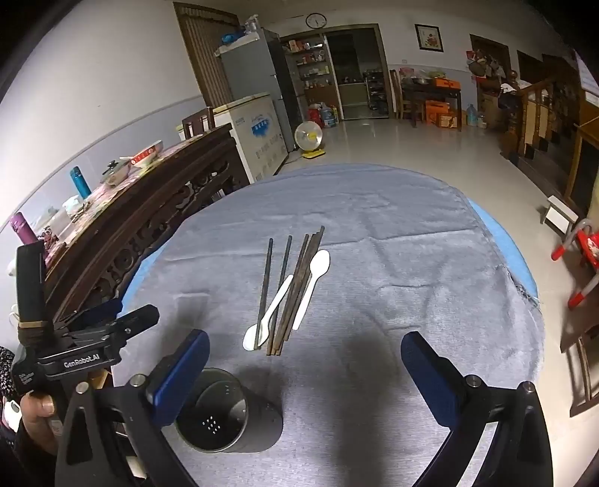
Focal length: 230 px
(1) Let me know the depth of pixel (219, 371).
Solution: 0.18 metres
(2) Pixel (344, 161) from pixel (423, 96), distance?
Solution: 2.29 metres
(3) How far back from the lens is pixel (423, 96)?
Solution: 2.65 metres
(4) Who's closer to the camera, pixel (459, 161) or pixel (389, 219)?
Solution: Pixel (389, 219)
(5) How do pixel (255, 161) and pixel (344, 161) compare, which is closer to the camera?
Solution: Pixel (255, 161)
